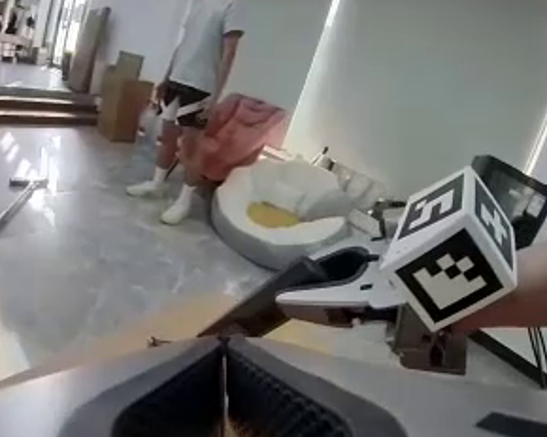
The depth of point (131, 311) is 1.0 meters.
The 3D distance between point (74, 183) and point (112, 10) comes to 3.1 meters.
In this image, the depth of point (29, 153) is roughly 1.7 meters.
Judging by eye, point (97, 89) is 3.3 meters from the camera.
Point (83, 249) has a depth from the camera of 1.2 meters.
Comparing point (112, 10) with point (329, 296), the nearer to the camera is point (329, 296).
The distance from point (329, 296) to point (131, 311) is 1.0 meters.
